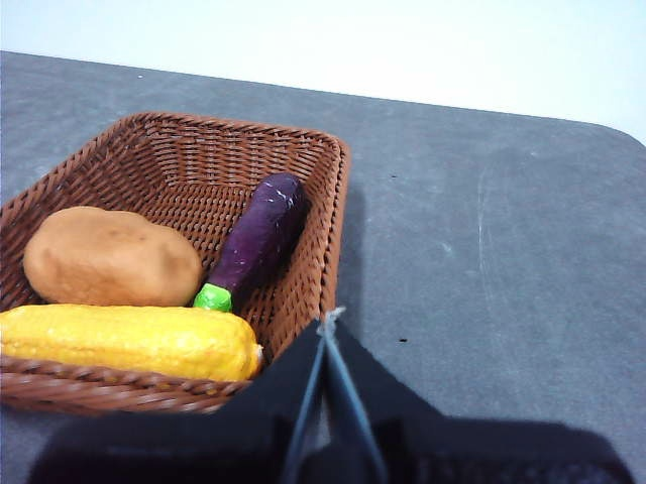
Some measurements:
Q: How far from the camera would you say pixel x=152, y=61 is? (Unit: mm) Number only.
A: 698
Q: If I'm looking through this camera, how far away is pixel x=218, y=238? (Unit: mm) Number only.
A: 345
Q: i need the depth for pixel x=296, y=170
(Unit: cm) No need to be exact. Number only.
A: 40
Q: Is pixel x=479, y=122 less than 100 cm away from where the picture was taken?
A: yes
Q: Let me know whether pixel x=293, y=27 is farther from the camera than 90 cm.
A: no
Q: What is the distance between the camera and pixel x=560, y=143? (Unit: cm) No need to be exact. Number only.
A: 62
